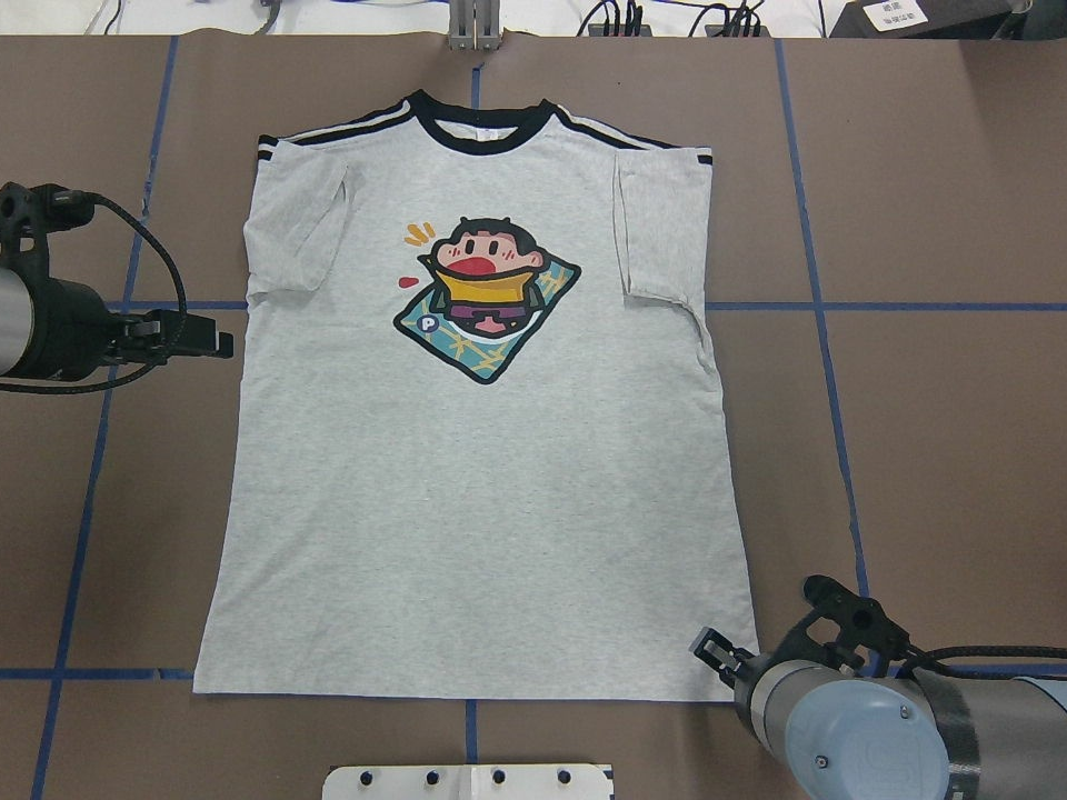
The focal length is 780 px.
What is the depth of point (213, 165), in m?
0.96
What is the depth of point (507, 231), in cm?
93.2
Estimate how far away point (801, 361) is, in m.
0.88
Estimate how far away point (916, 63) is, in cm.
103.0
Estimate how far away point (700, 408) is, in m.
0.85
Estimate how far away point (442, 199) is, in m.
0.94
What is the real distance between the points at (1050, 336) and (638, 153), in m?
0.52
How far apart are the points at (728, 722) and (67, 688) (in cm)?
63.5
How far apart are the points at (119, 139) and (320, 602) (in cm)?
64.0
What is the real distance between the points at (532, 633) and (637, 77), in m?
0.72
